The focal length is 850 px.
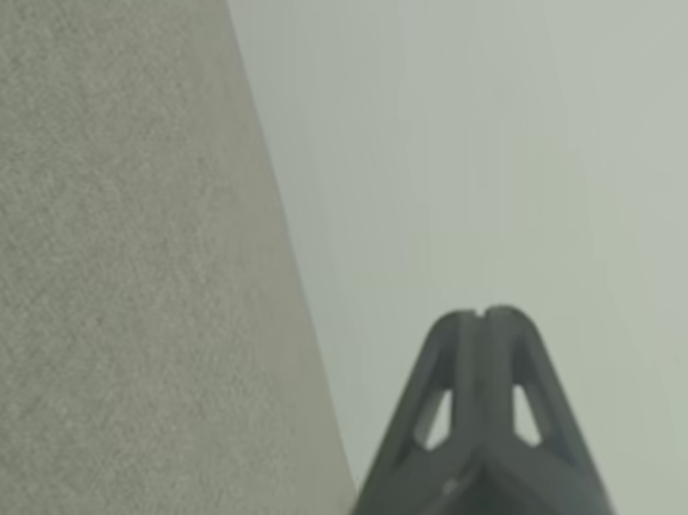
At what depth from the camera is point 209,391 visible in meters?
0.343

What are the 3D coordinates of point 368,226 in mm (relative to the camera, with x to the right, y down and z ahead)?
(20, -26, 693)

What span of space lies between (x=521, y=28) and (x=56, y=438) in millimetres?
444

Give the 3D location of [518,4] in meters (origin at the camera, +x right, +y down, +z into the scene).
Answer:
(0.119, -0.176, 0.576)

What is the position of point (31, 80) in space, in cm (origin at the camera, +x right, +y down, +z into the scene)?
(-8.2, -4.8, 25.0)

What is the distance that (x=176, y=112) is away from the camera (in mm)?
340

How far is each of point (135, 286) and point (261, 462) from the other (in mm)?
129

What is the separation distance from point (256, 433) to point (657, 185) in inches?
15.38

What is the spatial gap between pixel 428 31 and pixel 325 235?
0.628 feet

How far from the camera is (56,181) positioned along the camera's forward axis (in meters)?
0.257

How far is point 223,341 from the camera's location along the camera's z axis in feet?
1.188

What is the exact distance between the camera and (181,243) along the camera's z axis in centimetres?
33.0

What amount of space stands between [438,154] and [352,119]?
0.069 meters

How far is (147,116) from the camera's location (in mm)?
312

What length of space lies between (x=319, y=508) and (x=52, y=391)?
244 mm

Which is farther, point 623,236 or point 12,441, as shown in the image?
point 623,236

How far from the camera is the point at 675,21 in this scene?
1.834 feet

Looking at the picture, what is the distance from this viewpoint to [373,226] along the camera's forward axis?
2.271ft

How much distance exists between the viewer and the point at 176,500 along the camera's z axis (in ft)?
1.011
